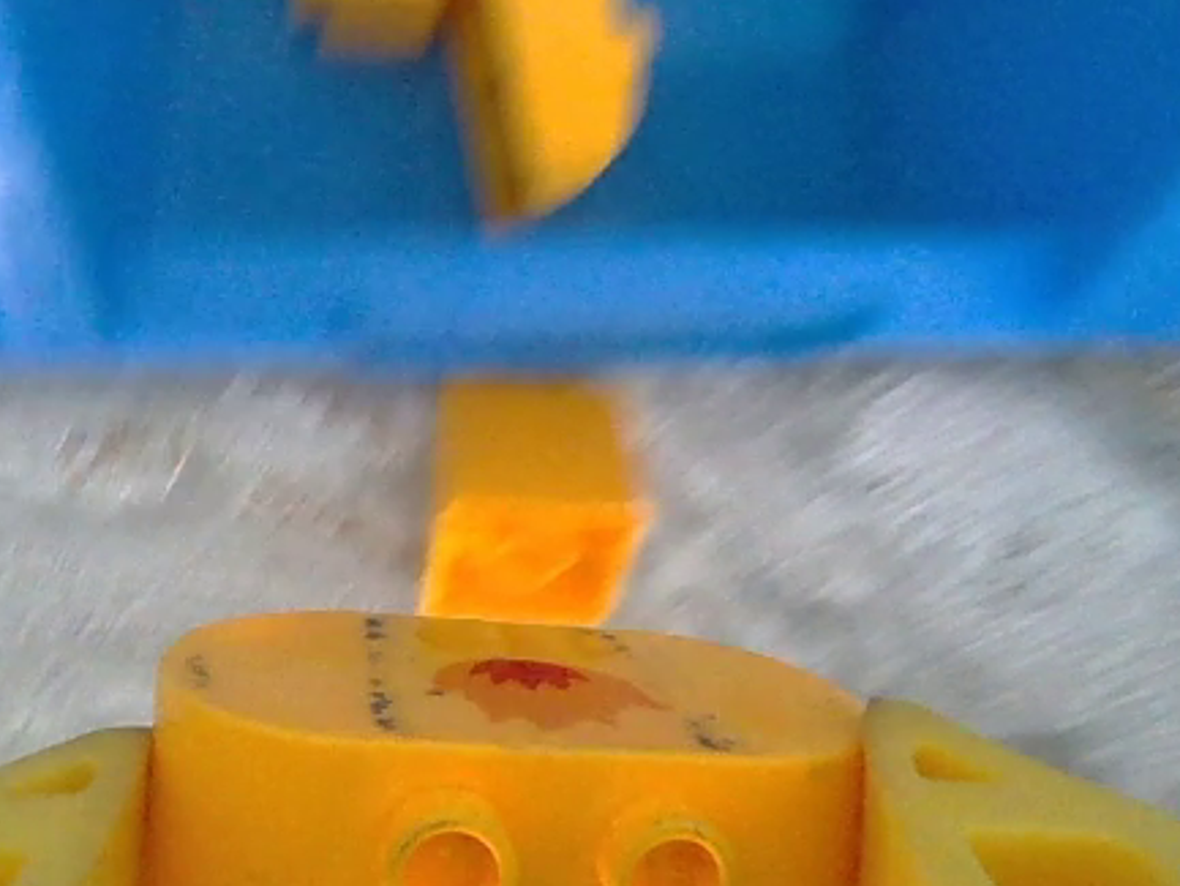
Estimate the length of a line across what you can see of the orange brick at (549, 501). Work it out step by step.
Physical size ≈ 3.3 cm
Edge pixels: (435, 493), (647, 509)
Size in pixels = √((647 − 435)² + (509 − 493)²) = 213 px
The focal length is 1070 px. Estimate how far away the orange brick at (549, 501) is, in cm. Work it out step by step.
Distance = focal length × physical size ÷ size in pixels = 1070 × 3.3 ÷ 213 = 16.6 cm
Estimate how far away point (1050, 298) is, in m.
0.15
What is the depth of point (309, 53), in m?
0.19
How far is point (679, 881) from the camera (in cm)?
7.0
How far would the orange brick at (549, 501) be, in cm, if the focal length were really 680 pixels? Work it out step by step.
Distance = focal length × physical size ÷ size in pixels = 680 × 3.3 ÷ 213 = 10.5 cm
